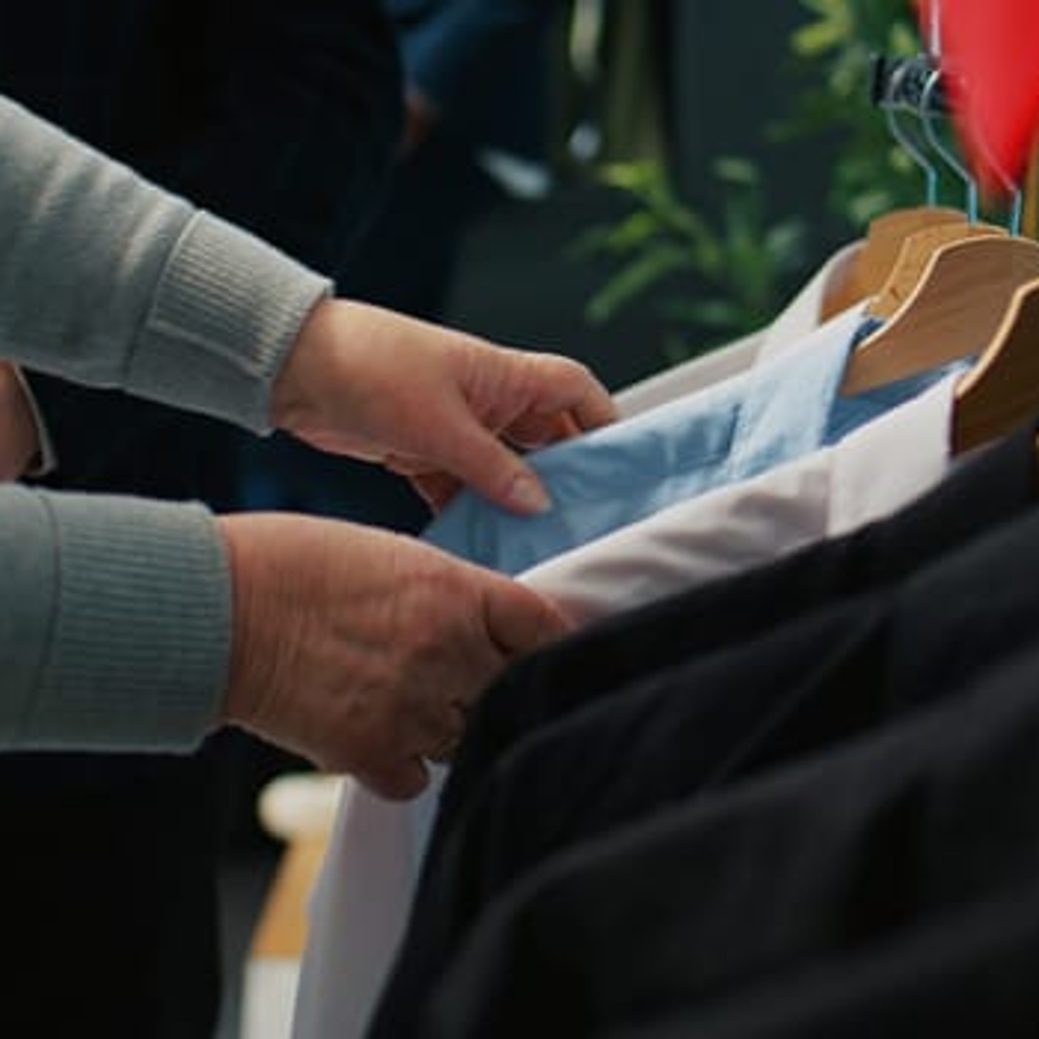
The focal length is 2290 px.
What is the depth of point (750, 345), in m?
1.241
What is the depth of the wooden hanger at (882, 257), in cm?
117.5
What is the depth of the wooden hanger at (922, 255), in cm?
111.4
